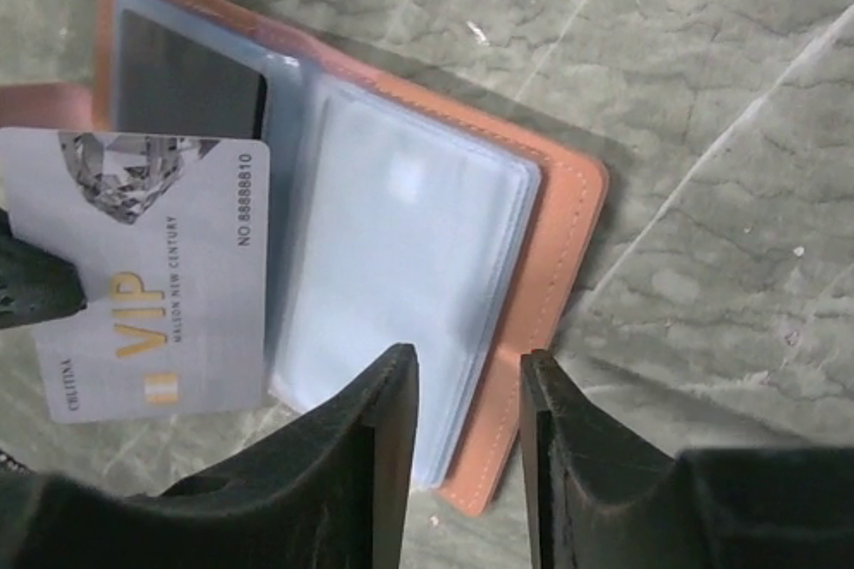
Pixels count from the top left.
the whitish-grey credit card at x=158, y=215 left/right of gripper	left
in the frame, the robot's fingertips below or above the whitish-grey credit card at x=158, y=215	below
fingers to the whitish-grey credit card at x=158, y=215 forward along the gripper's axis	3 cm
